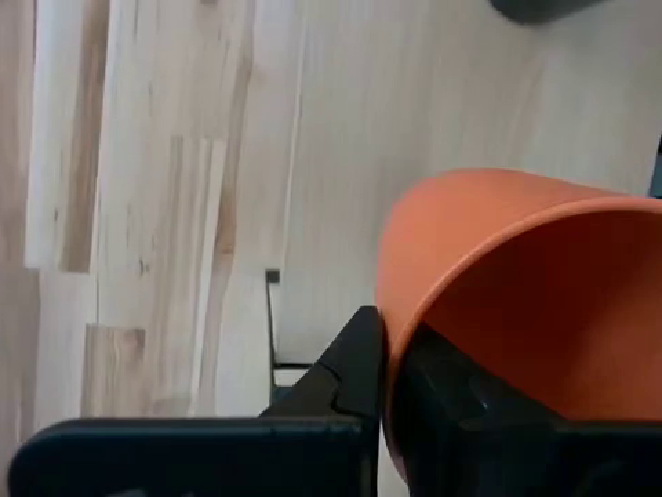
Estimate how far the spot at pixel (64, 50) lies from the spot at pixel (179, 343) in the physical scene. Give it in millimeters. 228 millimeters
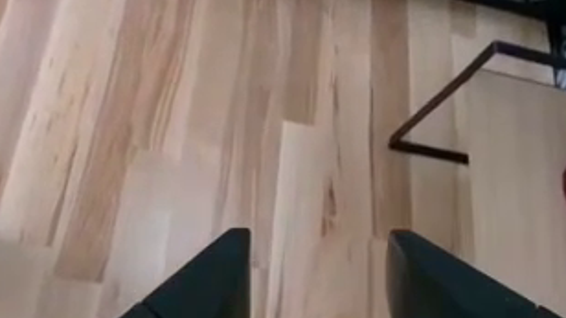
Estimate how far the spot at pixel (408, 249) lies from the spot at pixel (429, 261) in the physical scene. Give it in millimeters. 5 millimeters
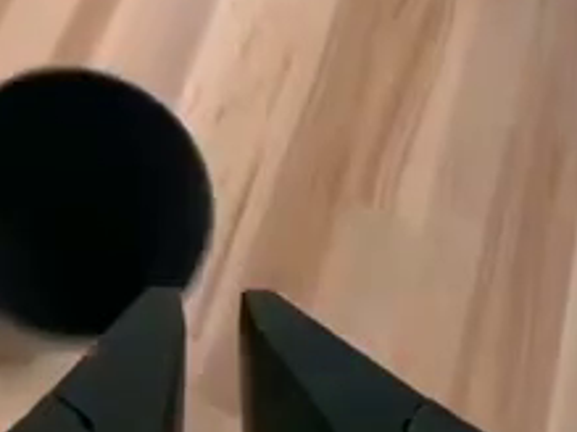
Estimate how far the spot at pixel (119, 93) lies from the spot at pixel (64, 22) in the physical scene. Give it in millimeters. 161 millimeters
